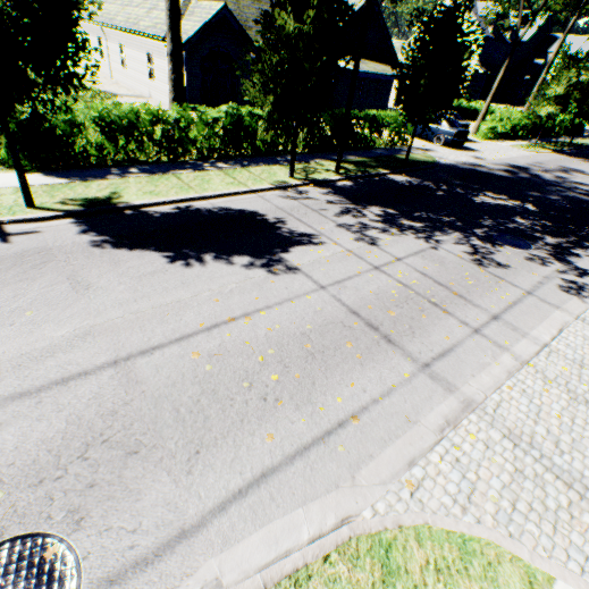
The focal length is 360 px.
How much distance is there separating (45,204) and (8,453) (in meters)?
7.03

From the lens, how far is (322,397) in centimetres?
536

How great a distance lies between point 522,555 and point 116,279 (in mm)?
7440

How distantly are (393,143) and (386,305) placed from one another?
1546 cm

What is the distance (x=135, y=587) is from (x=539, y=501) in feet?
15.0

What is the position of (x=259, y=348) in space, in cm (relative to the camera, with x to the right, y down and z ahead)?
(-57, 90, 604)

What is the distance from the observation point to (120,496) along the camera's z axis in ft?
13.1

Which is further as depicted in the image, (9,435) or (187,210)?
(187,210)

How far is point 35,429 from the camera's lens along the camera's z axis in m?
4.49

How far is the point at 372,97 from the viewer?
1225 inches

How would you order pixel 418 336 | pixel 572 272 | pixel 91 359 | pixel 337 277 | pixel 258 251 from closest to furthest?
pixel 91 359, pixel 418 336, pixel 337 277, pixel 258 251, pixel 572 272

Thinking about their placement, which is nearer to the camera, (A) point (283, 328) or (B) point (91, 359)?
(B) point (91, 359)

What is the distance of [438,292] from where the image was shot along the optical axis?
26.9 feet

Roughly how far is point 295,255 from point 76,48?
267 inches

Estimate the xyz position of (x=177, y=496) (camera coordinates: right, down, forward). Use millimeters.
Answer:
(-1280, 2225, 4053)

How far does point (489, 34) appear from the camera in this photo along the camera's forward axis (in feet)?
146

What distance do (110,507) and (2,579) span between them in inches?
36.0

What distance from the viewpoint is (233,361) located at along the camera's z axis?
574 centimetres

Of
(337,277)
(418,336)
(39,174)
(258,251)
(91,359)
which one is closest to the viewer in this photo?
(91,359)

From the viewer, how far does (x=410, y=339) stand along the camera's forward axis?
6.67 m

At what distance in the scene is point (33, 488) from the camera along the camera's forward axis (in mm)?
3952

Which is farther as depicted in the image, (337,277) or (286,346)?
(337,277)

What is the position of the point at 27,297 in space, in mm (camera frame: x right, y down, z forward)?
(-4600, 58, 6429)
